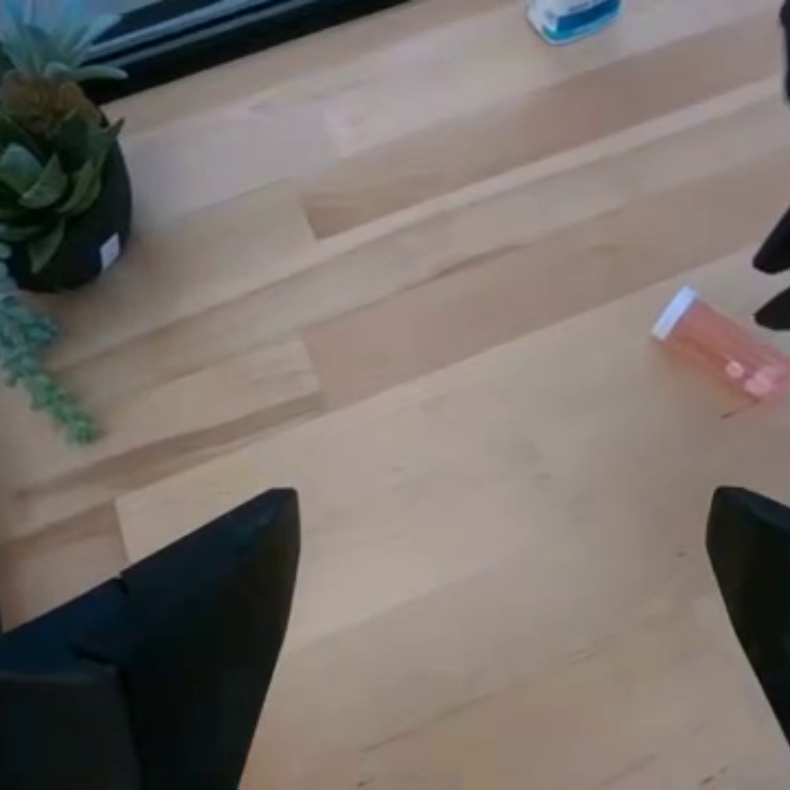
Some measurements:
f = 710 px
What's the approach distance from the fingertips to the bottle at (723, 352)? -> Approximately 22.7 cm.
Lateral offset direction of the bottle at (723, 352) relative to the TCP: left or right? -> Right.
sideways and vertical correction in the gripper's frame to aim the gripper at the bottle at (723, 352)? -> 12.6 cm to the right, 3.7 cm down.
